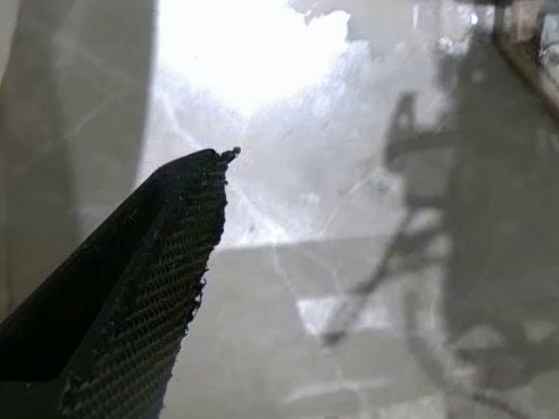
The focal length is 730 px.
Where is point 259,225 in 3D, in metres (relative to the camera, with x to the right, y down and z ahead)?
(-0.012, 0.012, 0.564)

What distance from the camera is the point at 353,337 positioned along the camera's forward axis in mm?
571

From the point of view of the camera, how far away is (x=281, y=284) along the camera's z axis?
1.874 ft

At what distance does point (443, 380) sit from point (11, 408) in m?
0.530

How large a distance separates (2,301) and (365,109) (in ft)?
0.989

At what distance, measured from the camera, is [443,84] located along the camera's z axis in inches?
20.73

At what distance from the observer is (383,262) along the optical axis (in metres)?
0.560

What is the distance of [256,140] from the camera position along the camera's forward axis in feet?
1.799

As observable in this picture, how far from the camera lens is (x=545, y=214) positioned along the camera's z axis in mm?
539

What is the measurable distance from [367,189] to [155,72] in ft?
0.559

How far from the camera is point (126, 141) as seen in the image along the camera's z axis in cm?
55.6

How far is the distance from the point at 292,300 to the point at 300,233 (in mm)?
53

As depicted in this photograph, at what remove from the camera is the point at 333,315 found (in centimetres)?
57.0

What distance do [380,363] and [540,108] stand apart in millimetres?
234

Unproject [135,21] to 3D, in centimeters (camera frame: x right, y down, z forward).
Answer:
(-9.4, -12.9, 53.4)

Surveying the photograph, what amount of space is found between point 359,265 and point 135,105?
0.198 m

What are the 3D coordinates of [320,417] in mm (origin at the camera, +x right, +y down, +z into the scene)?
(34, 165, 584)

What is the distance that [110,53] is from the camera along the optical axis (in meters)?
0.541
